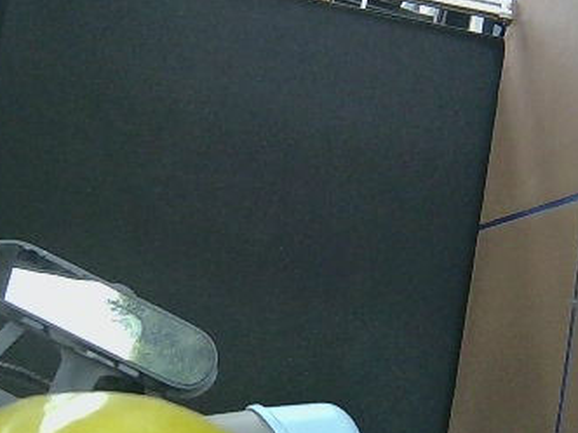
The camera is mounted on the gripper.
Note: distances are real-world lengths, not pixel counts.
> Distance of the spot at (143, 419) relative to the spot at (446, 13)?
Roughly 1389 millimeters
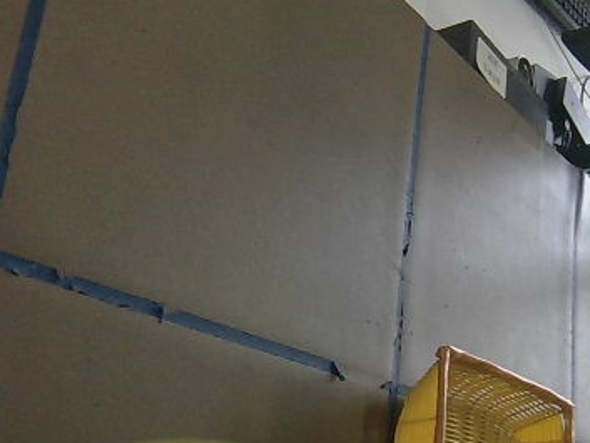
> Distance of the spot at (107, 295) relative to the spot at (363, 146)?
Roughly 315 millimeters
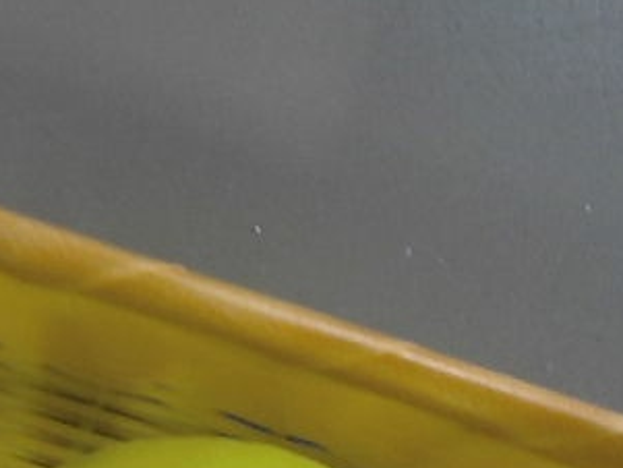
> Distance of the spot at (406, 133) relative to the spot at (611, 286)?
Roughly 64 millimeters
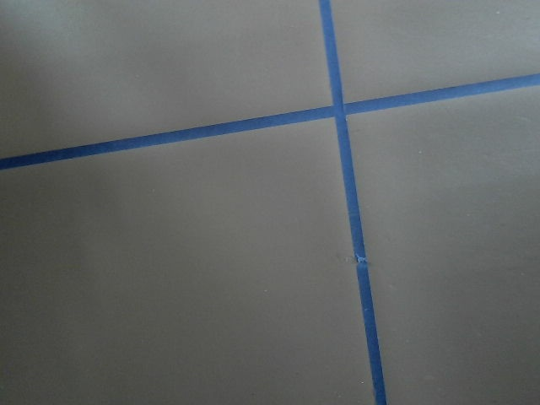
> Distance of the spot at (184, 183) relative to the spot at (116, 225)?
Roughly 74 millimeters
